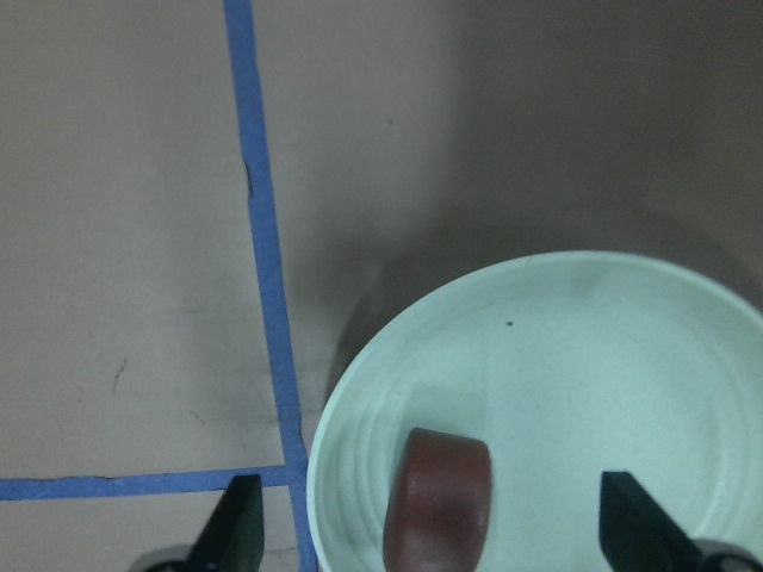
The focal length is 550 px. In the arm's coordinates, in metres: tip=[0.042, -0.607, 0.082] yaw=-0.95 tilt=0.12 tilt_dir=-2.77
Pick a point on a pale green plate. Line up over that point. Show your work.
Pale green plate: pixel (587, 362)
Where the gripper would land: (419, 390)
Offset right in the image ≈ 0.068 m
Offset up in the image ≈ 0.011 m
Image right, in the arm's axes = (cos(yaw), sin(yaw)) = (cos(-0.95), sin(-0.95)) = (0.582, -0.813)
Image up, in the arm's axes = (-sin(yaw), cos(yaw)) = (0.813, 0.582)
Move = offset right × image right + offset up × image up = 0.068 × (0.582, -0.813) + 0.011 × (0.813, 0.582) = (0.049, -0.049) m
New position = tip + move = (0.042, -0.607) + (0.049, -0.049) = (0.091, -0.656) m
Distance to move = √(0.049² + (-0.049)²) = 0.069 m
Lined up already (within 0.02 m)? 0.069 ≥ 0.02, so no
